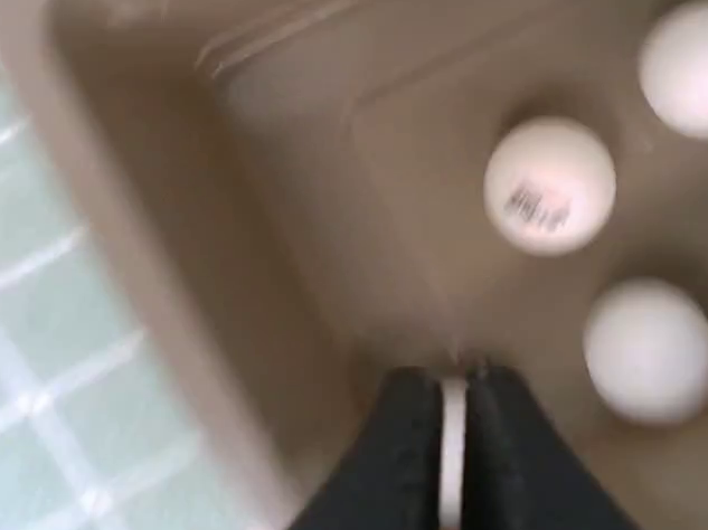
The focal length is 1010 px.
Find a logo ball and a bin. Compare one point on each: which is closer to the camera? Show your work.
Logo ball: at (550, 183), depth ~ 29.5 cm
Bin: at (38, 34), depth ~ 22.9 cm
Depths: 22.9 < 29.5
Closer to the camera: bin
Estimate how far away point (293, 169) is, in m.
0.33
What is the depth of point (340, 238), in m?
0.33
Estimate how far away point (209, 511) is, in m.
0.33
